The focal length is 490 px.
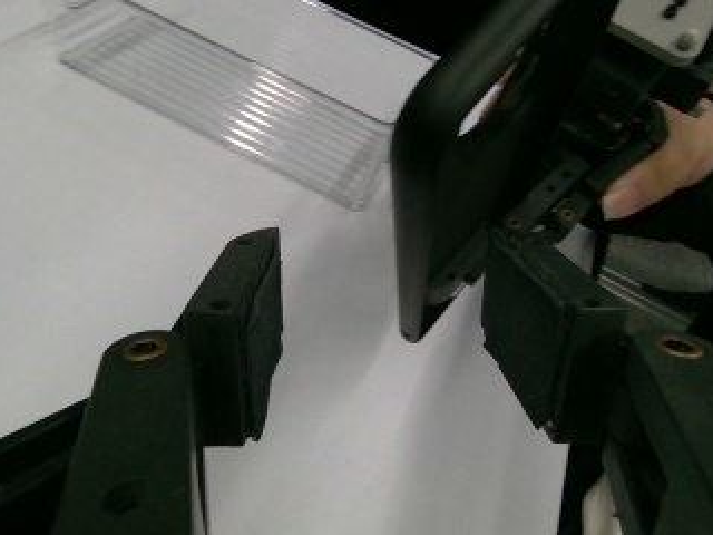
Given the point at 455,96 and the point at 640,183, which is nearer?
the point at 455,96

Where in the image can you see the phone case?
[440, 190]

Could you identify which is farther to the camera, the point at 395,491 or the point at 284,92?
the point at 284,92

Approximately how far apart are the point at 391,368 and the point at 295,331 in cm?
5.7

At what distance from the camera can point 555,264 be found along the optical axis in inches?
3.54

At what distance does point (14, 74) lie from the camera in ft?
1.090

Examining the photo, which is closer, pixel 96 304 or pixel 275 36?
pixel 96 304

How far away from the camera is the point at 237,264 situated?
90 millimetres

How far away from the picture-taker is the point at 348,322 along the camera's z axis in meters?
0.278

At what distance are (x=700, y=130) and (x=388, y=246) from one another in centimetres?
17.6

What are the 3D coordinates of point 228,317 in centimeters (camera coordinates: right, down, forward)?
(-2.0, 0.8, 7.4)

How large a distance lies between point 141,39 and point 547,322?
41.7 centimetres

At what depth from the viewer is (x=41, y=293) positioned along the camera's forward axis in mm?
244

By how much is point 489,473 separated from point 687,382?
201 millimetres

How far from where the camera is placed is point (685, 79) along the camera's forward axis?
7.02 inches

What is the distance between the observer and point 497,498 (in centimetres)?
23.7

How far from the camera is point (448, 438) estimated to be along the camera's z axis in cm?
25.0

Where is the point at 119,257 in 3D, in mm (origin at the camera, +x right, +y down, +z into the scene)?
(-132, -6, 267)
